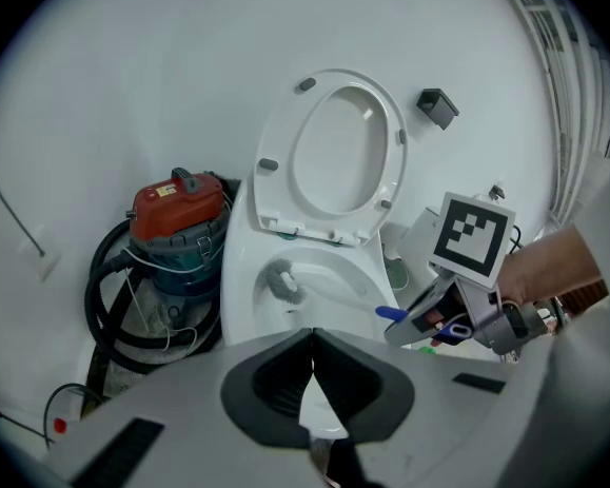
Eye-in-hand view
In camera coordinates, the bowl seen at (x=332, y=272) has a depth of 18.0 inches.
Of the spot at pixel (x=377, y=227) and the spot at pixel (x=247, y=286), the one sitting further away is the spot at pixel (x=377, y=227).
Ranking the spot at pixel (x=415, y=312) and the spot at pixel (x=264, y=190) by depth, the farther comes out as the spot at pixel (x=264, y=190).
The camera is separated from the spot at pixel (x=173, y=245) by 13.7 inches.
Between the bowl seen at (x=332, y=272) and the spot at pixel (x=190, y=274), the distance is 17.1 inches.
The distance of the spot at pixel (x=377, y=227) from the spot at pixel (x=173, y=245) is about 22.2 inches.
